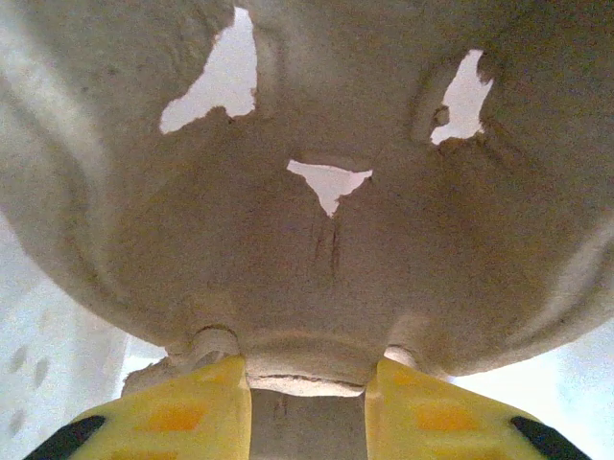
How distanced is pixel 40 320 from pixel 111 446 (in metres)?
0.202

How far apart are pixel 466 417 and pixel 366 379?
0.023 m

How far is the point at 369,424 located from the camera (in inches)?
3.38

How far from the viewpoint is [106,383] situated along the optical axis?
0.777ft

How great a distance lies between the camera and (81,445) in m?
0.056

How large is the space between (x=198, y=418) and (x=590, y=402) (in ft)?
1.470

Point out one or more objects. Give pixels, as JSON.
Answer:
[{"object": "moulded pulp carrier", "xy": [317, 220]}]

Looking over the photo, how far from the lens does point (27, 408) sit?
22.9 cm

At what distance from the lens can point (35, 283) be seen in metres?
0.209

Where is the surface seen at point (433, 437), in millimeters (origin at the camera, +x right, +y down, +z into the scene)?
(20, 32, 58)

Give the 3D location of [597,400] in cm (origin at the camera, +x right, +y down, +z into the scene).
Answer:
(28.7, 16.6, 37.1)

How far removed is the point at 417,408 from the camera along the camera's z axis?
0.068 metres

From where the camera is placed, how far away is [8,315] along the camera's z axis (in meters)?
0.211

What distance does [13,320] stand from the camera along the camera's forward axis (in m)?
0.212

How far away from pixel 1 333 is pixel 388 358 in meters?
0.230
